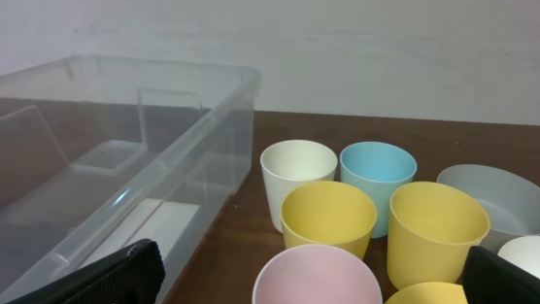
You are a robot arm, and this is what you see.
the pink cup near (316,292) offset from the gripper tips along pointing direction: 9.6 centimetres
